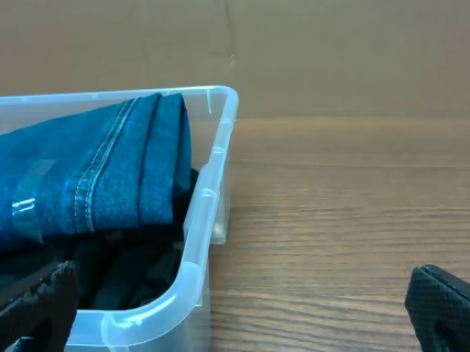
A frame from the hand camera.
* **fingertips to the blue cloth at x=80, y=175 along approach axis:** 5.0 inches
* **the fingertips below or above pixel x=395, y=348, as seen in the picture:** Above
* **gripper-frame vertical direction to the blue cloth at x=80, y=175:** Down
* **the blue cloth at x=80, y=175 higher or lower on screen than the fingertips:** Higher
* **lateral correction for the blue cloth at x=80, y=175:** Left
